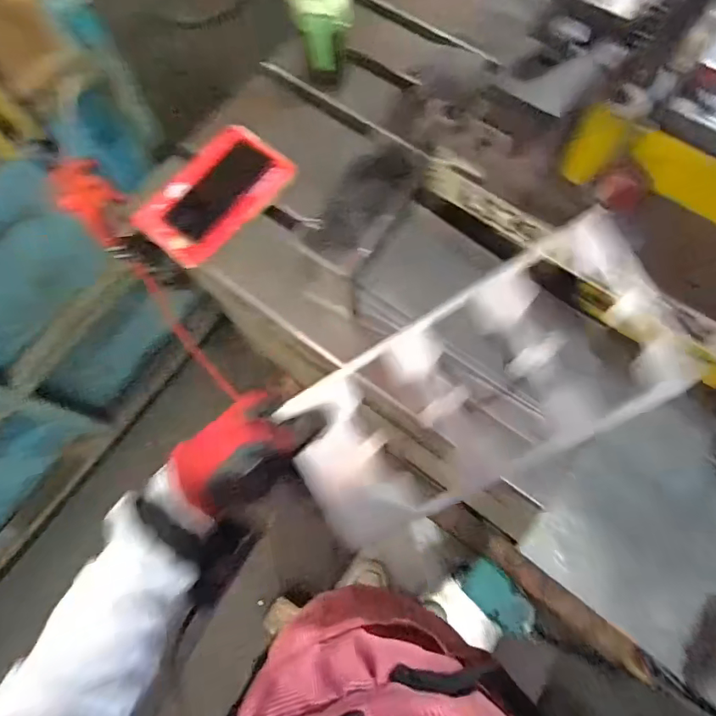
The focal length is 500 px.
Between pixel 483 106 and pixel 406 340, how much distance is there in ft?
1.125

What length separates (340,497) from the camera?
36.4cm

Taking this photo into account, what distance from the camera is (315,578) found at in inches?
50.19

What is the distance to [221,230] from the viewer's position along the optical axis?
66.7 cm

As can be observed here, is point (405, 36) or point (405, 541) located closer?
point (405, 36)

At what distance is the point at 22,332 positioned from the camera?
1.089m

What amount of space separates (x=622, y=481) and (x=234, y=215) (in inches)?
22.77

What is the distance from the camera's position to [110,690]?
0.314 metres

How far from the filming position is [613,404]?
32.0 cm

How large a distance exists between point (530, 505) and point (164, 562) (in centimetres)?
38.5

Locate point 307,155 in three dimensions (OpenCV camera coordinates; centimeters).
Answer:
(-7.0, -28.1, 68.6)

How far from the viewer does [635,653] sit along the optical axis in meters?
0.486

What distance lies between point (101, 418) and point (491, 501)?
49.06 inches

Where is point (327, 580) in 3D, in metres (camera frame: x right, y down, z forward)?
(-0.076, 0.568, 1.274)

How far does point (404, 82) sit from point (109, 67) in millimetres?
513

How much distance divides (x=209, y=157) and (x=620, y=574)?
73.1cm

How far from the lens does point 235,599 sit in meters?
1.311

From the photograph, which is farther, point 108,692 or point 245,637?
point 245,637

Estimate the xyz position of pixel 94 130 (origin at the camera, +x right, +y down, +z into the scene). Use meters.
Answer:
(-0.458, -0.397, 0.867)

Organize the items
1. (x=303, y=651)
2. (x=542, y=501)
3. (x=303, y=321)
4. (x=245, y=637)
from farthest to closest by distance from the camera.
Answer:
(x=245, y=637) > (x=303, y=321) > (x=542, y=501) > (x=303, y=651)

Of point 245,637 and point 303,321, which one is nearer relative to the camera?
point 303,321

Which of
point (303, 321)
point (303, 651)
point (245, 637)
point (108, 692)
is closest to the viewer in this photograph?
point (108, 692)

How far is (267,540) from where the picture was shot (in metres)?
1.336
